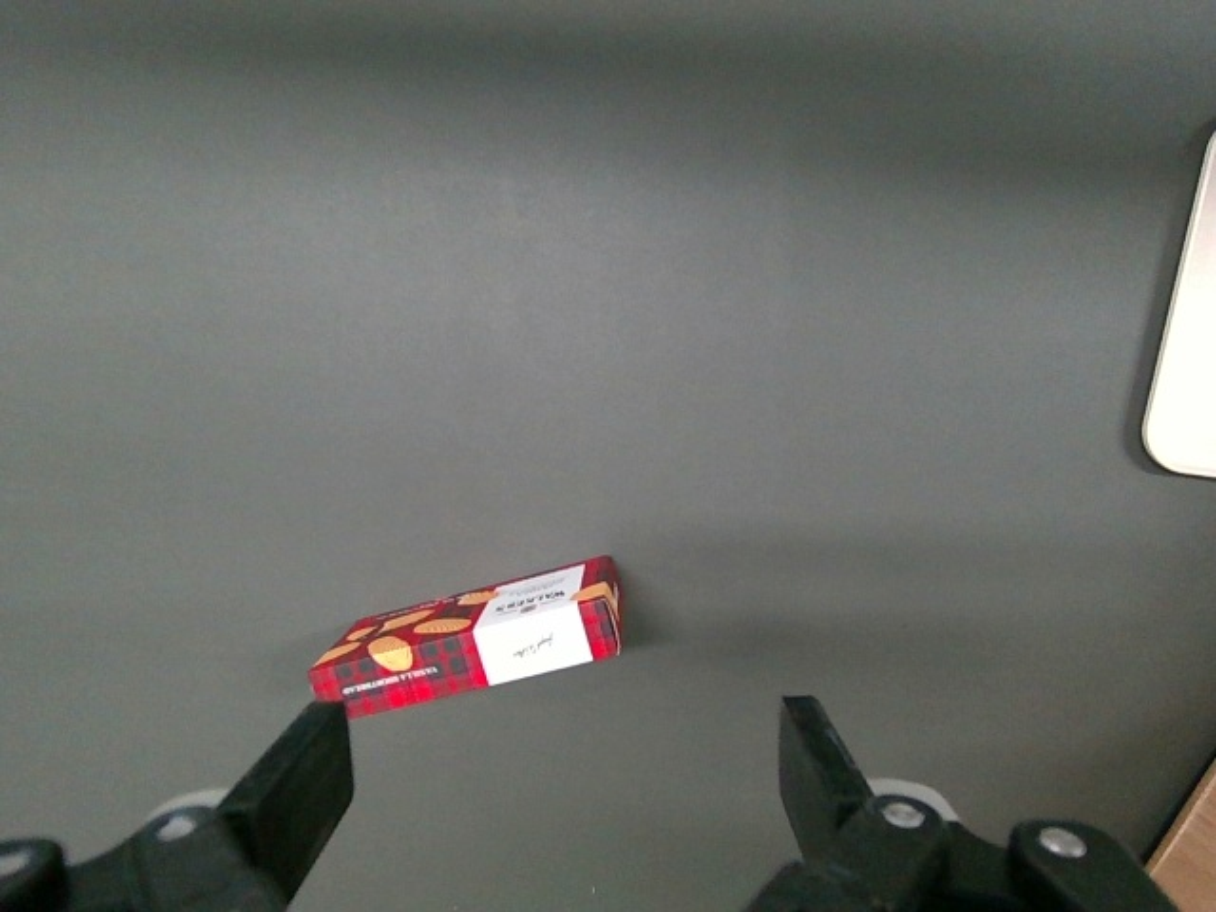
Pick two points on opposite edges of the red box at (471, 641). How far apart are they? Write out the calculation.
True size: about 22.2 cm
Edge pixels: (313, 683), (620, 602)
Size in the image = sqrt((620 - 313)^2 + (683 - 602)^2) = 318 px
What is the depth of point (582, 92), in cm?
51.2
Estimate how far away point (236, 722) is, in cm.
59.5
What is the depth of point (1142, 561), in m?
0.557
